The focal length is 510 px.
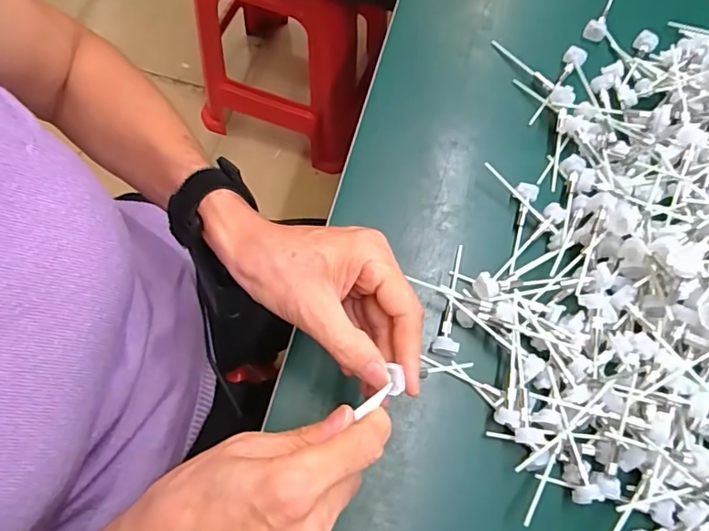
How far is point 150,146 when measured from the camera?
32.4 centimetres

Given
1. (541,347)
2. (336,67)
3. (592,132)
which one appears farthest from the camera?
(336,67)

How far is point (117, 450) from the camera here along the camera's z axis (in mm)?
374

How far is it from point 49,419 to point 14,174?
0.121 meters

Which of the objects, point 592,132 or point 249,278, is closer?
point 249,278

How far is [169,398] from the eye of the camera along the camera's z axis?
0.408m

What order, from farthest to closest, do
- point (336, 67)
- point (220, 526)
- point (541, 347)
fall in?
point (336, 67) > point (541, 347) > point (220, 526)

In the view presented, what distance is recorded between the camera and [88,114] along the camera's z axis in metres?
0.343

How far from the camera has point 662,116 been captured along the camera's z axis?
0.433 m

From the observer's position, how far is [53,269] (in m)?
0.249

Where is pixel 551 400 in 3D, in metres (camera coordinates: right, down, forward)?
(0.133, 0.091, 0.351)

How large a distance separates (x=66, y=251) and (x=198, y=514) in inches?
5.64

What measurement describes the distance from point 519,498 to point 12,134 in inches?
14.50

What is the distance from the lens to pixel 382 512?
337 mm

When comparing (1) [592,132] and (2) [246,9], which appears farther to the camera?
(2) [246,9]

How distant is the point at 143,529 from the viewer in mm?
224

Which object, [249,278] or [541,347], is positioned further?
[541,347]

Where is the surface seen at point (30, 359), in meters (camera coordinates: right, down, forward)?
(-0.155, 0.045, 0.241)

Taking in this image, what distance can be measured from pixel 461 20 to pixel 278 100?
0.700 meters

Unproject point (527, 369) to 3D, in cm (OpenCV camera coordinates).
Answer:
(11.9, 7.2, 35.7)

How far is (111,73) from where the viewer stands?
0.345m

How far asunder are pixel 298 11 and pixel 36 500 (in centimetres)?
87.5

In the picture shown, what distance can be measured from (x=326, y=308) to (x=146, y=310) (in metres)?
0.194
